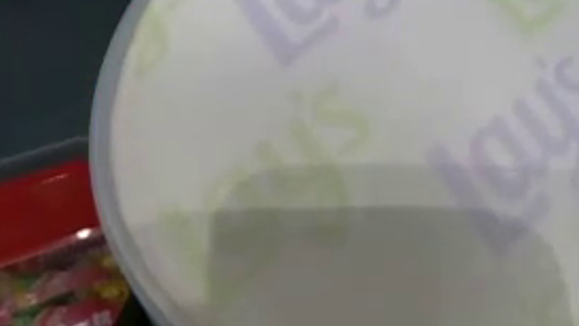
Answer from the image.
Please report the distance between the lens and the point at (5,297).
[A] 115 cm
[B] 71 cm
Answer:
[B] 71 cm
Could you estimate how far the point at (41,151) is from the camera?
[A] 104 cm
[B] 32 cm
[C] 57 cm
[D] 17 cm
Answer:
[B] 32 cm
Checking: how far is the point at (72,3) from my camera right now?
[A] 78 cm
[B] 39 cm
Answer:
[B] 39 cm
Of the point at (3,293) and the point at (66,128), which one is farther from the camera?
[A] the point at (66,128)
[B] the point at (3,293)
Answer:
[B] the point at (3,293)
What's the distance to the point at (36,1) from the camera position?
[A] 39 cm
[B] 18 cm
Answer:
[A] 39 cm
